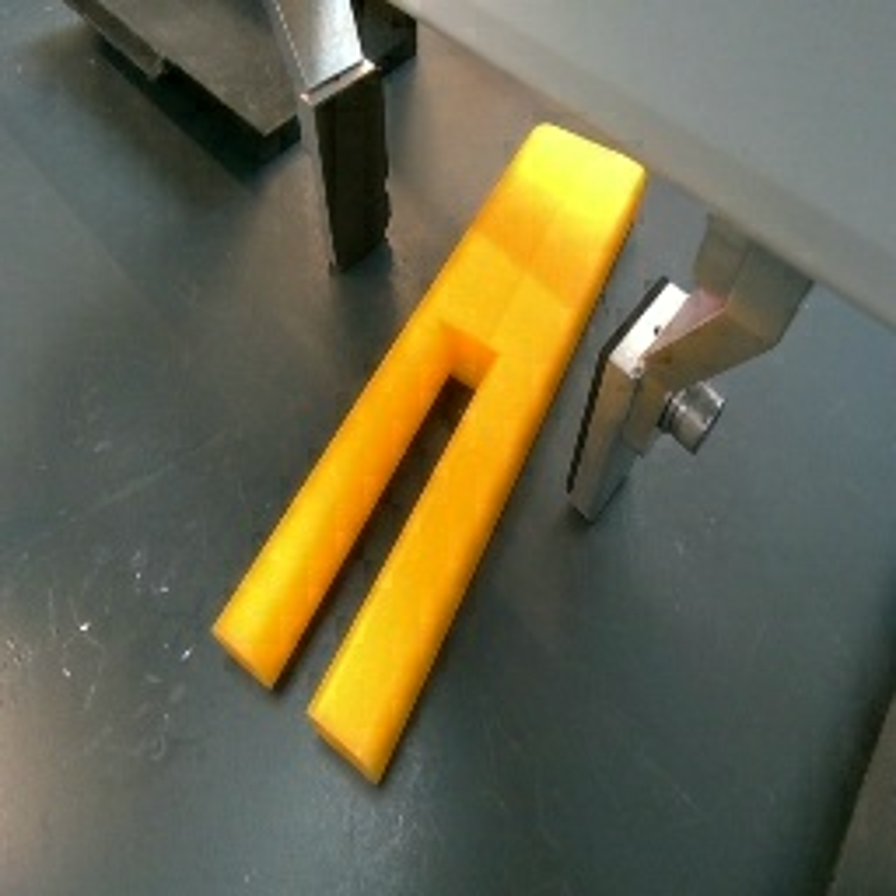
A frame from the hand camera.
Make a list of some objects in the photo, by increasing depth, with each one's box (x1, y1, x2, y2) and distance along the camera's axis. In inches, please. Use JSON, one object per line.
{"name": "yellow forked plastic block", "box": [214, 126, 644, 780], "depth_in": 5.6}
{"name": "black metal plate", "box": [66, 0, 416, 136], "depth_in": 8.3}

